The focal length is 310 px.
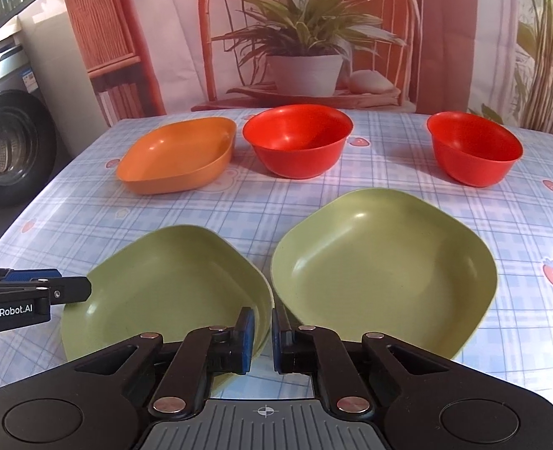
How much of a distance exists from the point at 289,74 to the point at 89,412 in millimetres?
611

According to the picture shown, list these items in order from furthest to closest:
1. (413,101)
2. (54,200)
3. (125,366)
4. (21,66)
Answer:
1. (21,66)
2. (413,101)
3. (54,200)
4. (125,366)

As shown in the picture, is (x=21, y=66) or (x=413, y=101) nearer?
(x=413, y=101)

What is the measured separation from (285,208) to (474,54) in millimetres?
503

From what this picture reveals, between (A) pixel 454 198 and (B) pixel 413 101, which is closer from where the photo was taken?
(A) pixel 454 198

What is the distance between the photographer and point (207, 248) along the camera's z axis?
0.751 feet

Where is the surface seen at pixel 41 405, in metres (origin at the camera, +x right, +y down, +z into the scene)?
(-0.049, 0.037, 0.043)

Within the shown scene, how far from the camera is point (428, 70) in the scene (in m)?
0.499

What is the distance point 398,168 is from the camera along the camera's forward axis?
0.334m

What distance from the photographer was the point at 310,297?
222mm

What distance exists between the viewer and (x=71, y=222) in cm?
33.3

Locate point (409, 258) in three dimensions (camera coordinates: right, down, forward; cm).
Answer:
(10.7, 2.6, 23.5)

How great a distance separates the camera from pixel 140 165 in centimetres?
38.1

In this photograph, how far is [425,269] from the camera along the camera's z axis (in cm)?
22.5

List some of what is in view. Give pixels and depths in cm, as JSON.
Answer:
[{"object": "washing machine", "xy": [1, 149], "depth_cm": 97.7}, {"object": "orange plate", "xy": [181, 155], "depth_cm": 40.4}]

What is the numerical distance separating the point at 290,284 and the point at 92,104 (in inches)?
51.25

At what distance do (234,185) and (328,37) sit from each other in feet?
1.188

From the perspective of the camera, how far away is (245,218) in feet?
0.978
